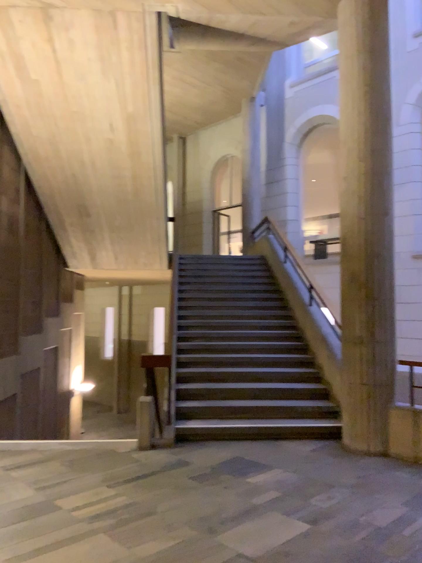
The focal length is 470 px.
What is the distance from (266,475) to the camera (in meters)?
4.03

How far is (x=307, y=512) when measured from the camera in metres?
3.31

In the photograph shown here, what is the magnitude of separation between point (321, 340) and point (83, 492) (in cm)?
271

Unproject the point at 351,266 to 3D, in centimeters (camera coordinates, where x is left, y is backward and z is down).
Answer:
(-144, -479, -9)

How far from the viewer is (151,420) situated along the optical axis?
4.87m

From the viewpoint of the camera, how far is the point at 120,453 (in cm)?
464

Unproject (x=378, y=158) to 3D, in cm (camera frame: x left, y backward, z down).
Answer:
(-174, -486, -121)

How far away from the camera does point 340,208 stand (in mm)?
4887

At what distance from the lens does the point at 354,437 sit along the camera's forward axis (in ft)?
15.5

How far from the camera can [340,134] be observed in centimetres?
498

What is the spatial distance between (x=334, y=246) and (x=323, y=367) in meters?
1.28

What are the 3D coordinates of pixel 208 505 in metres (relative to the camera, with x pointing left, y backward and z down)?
(0.01, -3.42, 1.68)

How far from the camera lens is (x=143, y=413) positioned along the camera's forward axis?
4.82 meters

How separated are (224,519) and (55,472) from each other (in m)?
1.67

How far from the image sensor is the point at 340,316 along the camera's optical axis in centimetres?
484

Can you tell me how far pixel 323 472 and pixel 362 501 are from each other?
0.59 m

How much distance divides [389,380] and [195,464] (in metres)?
2.05
